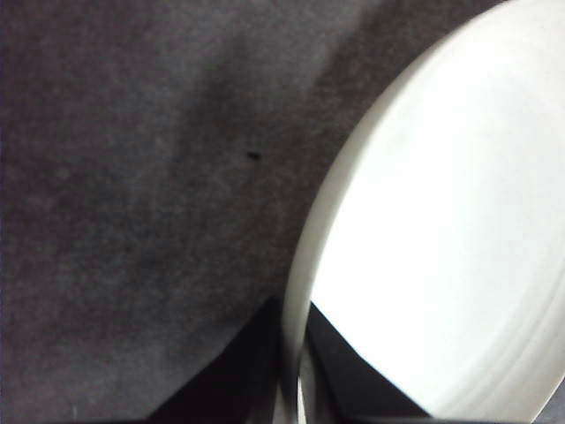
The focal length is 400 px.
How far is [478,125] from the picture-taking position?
14.8 centimetres

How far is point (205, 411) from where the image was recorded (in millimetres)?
69

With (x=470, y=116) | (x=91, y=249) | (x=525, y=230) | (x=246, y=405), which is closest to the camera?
(x=246, y=405)

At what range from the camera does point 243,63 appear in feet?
0.330

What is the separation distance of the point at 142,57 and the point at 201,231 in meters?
0.044

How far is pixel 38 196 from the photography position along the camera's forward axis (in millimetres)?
86

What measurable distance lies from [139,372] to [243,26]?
0.311ft

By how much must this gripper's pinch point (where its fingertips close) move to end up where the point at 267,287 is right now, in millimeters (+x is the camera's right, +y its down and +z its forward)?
(-8, -6, 1)

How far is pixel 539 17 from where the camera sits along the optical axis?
0.127 meters

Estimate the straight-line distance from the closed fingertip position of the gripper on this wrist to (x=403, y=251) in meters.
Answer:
0.051

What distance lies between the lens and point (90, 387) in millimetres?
104

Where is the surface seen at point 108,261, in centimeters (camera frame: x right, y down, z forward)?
(-4.4, 1.2, 9.8)

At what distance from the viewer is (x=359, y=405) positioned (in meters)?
0.070

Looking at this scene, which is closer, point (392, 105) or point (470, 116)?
point (392, 105)

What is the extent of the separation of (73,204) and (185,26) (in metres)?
0.047

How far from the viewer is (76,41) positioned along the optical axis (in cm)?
8.2

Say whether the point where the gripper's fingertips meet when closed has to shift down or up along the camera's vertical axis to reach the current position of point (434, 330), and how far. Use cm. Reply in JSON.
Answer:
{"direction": "down", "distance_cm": 2.2}

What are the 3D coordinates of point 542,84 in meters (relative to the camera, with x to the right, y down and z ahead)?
(0.097, -0.049, 0.154)

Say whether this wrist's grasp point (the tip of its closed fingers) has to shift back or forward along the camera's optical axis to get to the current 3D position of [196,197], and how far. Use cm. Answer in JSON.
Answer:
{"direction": "back", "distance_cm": 1.9}

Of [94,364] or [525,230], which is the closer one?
[94,364]

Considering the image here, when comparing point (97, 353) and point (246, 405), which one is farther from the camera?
point (97, 353)

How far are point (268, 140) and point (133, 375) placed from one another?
0.074 m

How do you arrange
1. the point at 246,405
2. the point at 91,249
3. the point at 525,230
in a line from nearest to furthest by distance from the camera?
1. the point at 246,405
2. the point at 91,249
3. the point at 525,230

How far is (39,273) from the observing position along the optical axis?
0.091m

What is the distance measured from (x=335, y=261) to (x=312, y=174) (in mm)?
29

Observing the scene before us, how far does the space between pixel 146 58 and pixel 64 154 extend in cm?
2.7

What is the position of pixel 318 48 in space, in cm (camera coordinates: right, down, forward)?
(0.8, -4.5, 11.0)
